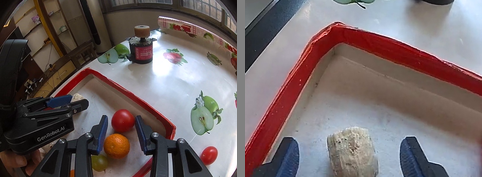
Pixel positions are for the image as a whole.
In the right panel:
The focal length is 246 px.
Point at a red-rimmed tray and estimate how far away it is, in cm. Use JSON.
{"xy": [440, 65], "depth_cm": 14.3}
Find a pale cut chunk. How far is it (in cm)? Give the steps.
Location: (351, 155)
Opposite edges: (330, 162), (374, 150)
Apparent size = sqrt((374 - 330)^2 + (162 - 150)^2) = 46 px
Physical size ≈ 2.3 cm
Depth = focal length * physical size / apparent size = 246 * 2.3 / 46 = 12.3 cm
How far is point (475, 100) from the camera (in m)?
0.150
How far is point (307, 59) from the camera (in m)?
0.137
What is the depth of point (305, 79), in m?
0.141
